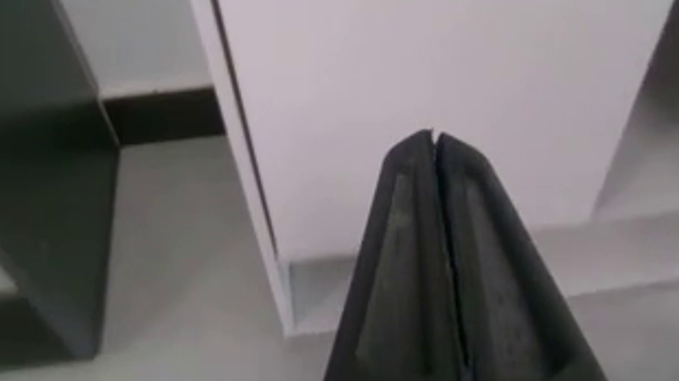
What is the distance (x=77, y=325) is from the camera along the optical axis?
0.593 m

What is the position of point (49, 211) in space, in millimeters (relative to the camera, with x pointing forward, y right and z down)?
(571, -227, 16)

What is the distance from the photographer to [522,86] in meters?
0.410

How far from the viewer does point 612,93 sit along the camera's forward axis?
421mm

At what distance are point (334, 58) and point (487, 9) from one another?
0.084 m

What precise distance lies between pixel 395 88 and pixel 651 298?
0.389 metres

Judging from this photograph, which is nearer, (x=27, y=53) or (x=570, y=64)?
(x=570, y=64)

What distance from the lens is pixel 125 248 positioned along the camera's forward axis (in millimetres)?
705

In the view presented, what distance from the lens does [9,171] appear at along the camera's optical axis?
1.678ft

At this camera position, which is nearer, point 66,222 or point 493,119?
point 493,119

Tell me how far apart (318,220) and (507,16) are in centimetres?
19.9

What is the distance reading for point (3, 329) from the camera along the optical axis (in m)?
0.568

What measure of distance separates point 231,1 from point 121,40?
0.373m

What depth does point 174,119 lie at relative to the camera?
764 mm

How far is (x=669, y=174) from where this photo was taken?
1.822 ft

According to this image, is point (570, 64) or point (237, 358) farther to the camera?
point (237, 358)

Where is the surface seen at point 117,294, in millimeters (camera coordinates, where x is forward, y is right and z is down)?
(675, -205, 97)

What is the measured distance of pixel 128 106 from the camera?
2.438 feet

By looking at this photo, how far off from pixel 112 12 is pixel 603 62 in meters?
0.448

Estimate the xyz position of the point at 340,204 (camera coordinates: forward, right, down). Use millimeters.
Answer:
(486, 2, 10)

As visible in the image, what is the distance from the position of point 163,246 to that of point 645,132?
0.456 metres
